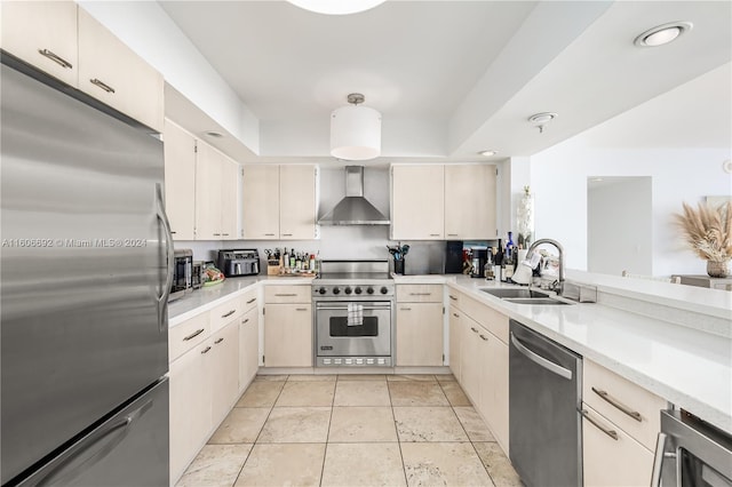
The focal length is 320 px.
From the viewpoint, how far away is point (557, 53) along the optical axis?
4.78ft

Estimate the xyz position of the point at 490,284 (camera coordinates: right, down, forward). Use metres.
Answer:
(1.16, 0.38, 2.96)

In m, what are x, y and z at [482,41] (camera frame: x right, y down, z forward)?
(0.72, -1.26, 1.98)

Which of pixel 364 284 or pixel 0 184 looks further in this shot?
pixel 364 284

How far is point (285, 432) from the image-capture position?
2271 mm

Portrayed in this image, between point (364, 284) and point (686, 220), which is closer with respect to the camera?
point (364, 284)

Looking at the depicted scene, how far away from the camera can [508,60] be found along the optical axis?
1958mm

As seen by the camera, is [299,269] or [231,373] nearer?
[231,373]

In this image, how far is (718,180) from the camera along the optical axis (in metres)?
4.73

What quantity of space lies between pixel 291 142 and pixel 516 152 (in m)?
2.27

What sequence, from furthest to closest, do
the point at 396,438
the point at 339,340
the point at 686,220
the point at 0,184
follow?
the point at 686,220
the point at 339,340
the point at 396,438
the point at 0,184

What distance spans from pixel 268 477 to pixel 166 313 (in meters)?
1.17

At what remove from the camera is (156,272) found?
1319mm

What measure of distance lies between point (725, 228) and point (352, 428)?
5.37 meters

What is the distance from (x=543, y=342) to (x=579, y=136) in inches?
143

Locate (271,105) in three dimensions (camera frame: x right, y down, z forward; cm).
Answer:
(-87, -127, 293)

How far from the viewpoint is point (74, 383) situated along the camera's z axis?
3.13 feet

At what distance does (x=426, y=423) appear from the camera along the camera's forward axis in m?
2.38

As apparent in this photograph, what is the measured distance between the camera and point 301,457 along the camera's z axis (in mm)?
2008

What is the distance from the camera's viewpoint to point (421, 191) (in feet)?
11.6

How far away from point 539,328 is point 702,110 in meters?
3.55

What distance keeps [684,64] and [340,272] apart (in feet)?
10.5

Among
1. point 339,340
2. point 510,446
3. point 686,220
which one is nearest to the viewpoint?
point 510,446
